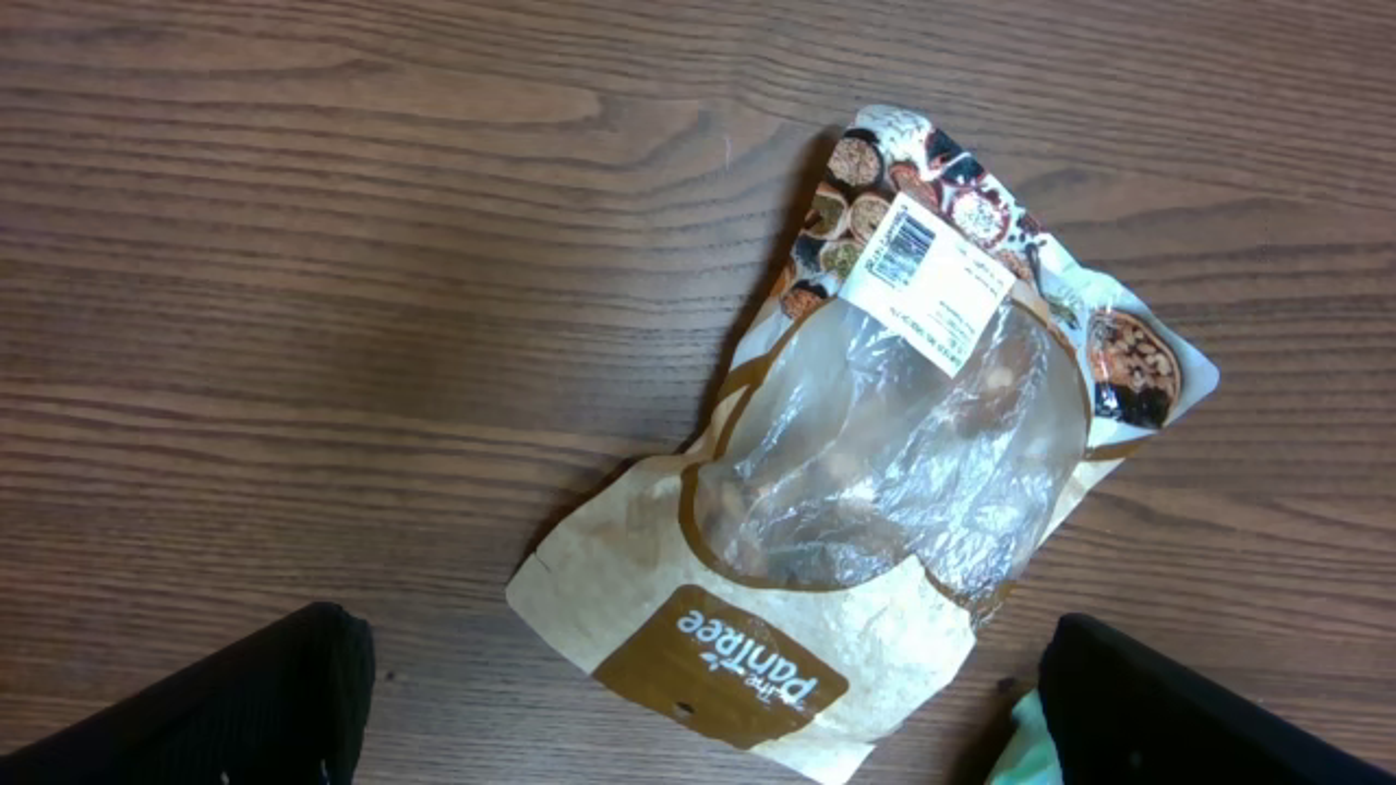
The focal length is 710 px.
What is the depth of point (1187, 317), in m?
0.281
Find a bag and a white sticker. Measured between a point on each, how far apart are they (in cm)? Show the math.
Bag: at (768, 587), depth ~ 22.2 cm
White sticker: at (928, 284), depth ~ 21.6 cm
Offset in the image plane ~ 10.6 cm
Depth offset = 22.2 - 21.6 = 0.6 cm
Total distance = sqrt(offset in the image plane**2 + depth offset**2) = sqrt(10.6**2 + 0.6**2) = 10.6 cm
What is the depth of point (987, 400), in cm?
22.3
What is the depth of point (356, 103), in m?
0.244
